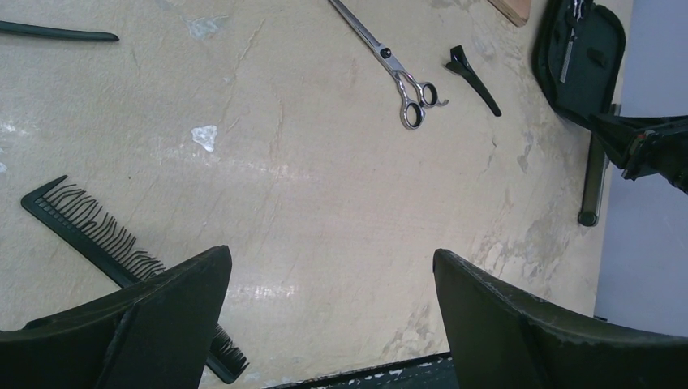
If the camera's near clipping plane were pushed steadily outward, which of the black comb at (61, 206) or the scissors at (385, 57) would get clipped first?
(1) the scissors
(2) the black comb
2
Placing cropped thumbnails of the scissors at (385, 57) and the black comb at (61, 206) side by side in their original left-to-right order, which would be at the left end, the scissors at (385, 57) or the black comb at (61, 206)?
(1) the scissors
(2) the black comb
2
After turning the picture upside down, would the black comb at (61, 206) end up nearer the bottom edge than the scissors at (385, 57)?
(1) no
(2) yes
1
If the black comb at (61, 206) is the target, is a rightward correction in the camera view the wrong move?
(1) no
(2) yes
2
